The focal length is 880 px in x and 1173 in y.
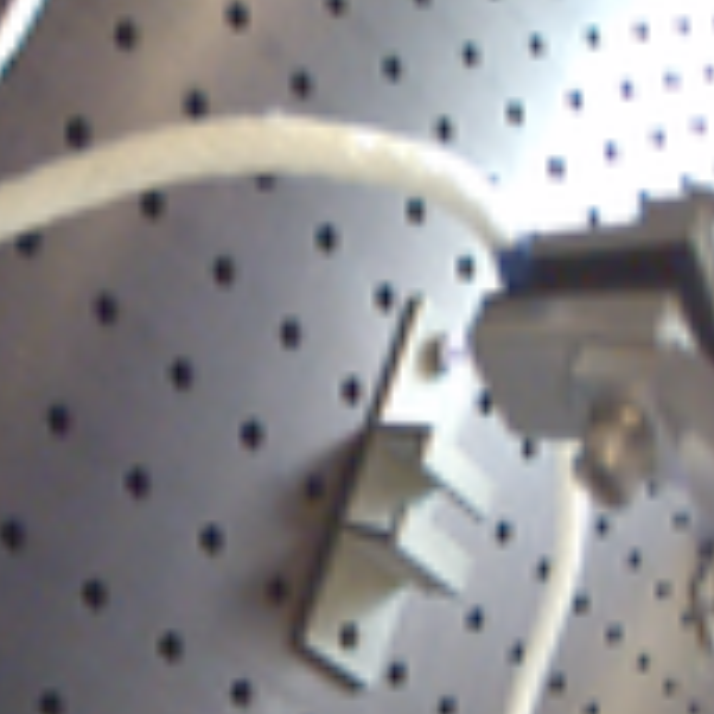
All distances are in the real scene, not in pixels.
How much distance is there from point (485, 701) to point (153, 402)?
0.486 ft

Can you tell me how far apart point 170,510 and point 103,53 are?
0.311ft

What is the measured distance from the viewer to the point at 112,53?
0.732 ft

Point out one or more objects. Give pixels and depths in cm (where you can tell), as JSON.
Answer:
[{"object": "cable", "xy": [203, 153]}, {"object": "metal bracket", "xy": [394, 543], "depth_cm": 24.2}]

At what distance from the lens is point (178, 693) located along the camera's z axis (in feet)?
0.764

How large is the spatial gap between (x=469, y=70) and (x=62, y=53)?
5.70 inches

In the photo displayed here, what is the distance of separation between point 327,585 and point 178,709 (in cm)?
5.3

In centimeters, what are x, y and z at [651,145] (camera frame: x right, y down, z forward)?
(12.9, -6.9, 36.3)

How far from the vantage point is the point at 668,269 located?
12.0 cm

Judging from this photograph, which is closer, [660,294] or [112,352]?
[660,294]

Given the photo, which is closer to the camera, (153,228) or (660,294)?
(660,294)

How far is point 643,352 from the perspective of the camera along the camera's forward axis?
4.34 inches

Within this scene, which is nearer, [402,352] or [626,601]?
[402,352]

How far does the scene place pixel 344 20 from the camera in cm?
26.8

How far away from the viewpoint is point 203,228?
0.785 feet

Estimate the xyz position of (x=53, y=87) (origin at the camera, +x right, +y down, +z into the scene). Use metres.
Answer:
(-0.079, -0.053, 0.214)

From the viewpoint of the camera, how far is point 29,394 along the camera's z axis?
210 mm

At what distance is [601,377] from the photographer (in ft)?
0.376
